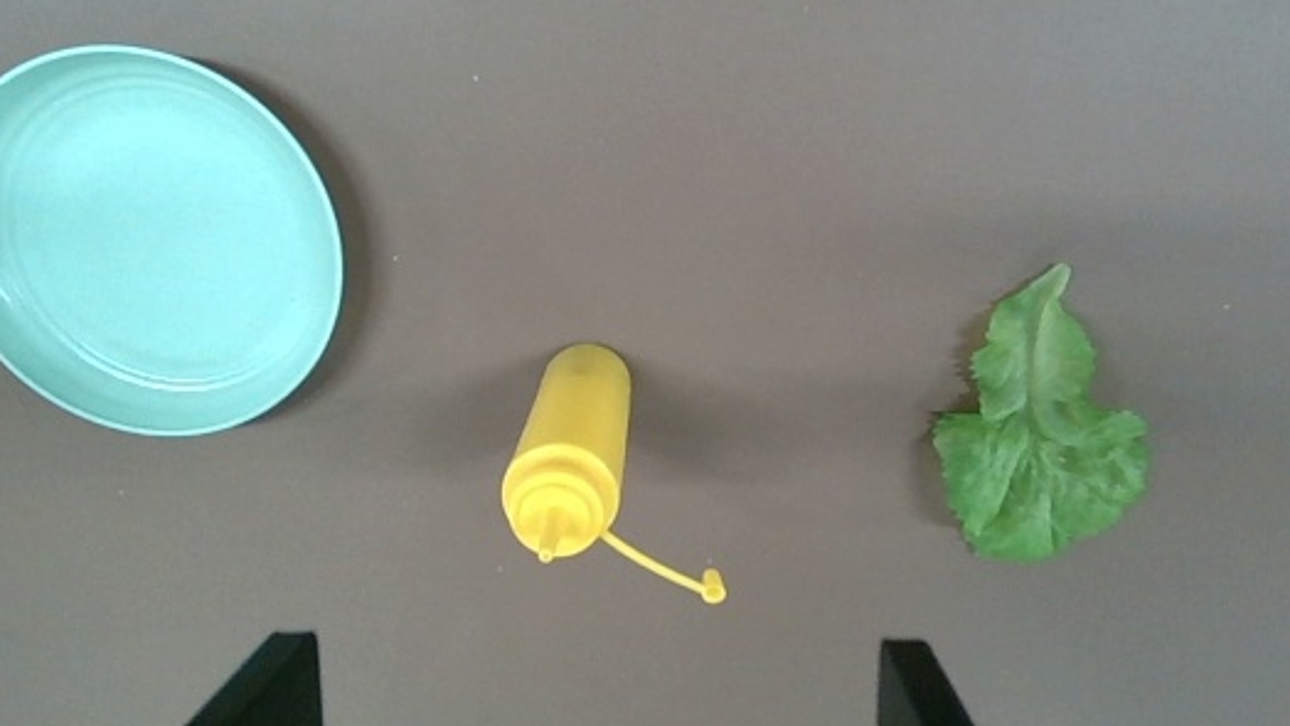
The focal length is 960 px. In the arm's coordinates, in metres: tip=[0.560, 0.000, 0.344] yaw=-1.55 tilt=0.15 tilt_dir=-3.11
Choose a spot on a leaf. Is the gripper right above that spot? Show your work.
Leaf: pixel (1040, 456)
Where the gripper would land: (642, 252)
Offset right in the picture ≈ 0.218 m
Offset up in the picture ≈ -0.115 m
Picture right, in the arm's axes = (cos(yaw), sin(yaw)) = (cos(-1.55), sin(-1.55)) = (0.021, -1.000)
Picture up, in the arm's axes = (-sin(yaw), cos(yaw)) = (1.000, 0.021)
Move = offset right * picture right + offset up * picture up = 0.218 * (0.021, -1.000) + (-0.115) * (1.000, 0.021) = (-0.110, -0.220) m
Goal = tip + move = (0.560, 0.000) + (-0.110, -0.220) = (0.450, -0.220) m
Distance to move = sqrt((-0.110)^2 + (-0.220)^2) = 0.246 m
Lined up (within 0.02 m)? 0.246 >= 0.02, so no
